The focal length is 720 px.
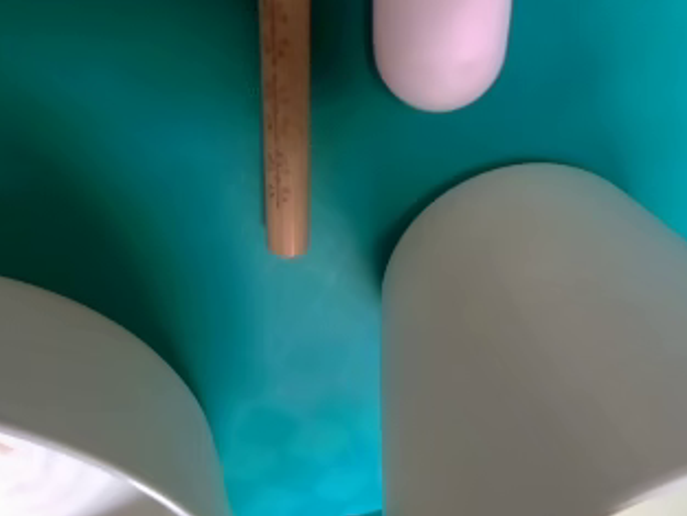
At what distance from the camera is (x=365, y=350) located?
156 mm

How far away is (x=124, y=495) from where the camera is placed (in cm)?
17.3

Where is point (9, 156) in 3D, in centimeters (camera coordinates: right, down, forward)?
(-5.4, -1.6, 12.8)

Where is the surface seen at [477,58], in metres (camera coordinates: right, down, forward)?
(0.022, -0.032, 0.115)

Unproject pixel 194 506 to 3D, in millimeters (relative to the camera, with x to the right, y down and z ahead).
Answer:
(-23, 39, 113)

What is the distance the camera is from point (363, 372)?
0.159 metres

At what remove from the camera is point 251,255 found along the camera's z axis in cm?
14.1

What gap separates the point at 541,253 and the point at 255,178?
0.183 ft

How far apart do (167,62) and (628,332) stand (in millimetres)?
83

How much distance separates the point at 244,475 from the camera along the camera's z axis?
0.175m

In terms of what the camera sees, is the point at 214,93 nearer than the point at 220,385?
Yes

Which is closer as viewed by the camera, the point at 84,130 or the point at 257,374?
the point at 84,130

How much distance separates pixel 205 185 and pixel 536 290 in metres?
0.066

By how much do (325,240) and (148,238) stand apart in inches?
1.27

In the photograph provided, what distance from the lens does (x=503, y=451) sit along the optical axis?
0.073 m

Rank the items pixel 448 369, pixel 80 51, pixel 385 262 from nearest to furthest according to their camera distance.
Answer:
pixel 448 369, pixel 80 51, pixel 385 262

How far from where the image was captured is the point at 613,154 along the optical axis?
13.4 centimetres

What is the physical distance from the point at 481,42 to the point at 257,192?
0.157 ft

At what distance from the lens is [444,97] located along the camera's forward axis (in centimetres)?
11.9

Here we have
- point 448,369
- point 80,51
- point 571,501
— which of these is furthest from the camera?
point 80,51

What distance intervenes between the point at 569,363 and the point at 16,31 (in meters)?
0.095

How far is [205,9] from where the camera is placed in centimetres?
11.6

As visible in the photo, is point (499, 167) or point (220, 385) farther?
point (220, 385)
